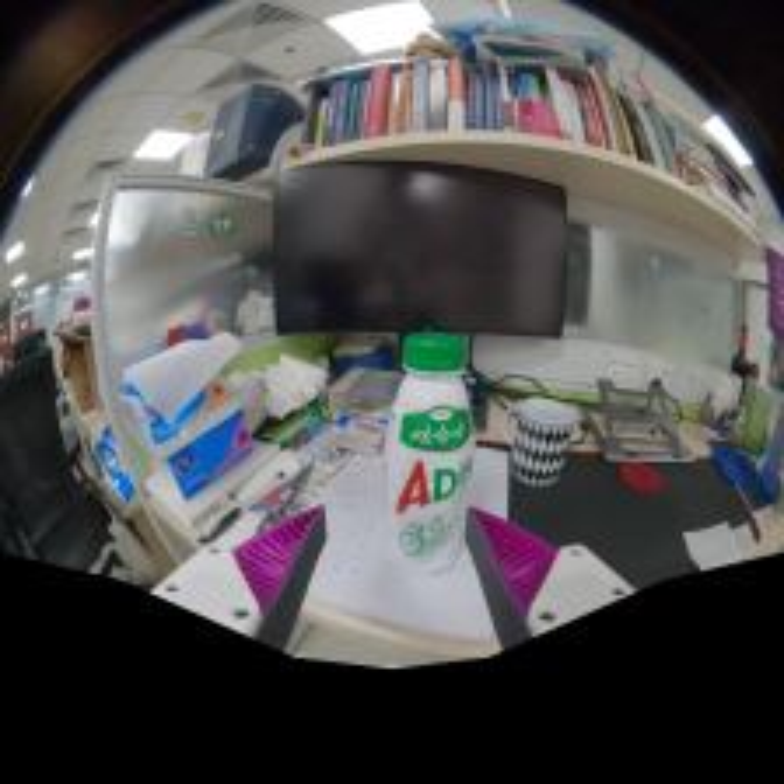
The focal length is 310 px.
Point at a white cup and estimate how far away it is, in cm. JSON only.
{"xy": [540, 439], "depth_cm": 33.7}
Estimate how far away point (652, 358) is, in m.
0.503
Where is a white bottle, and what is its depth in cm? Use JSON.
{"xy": [432, 435], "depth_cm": 18.4}
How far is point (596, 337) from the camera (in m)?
0.578
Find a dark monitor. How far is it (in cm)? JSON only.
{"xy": [358, 246], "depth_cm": 48.4}
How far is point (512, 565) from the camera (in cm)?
9.1
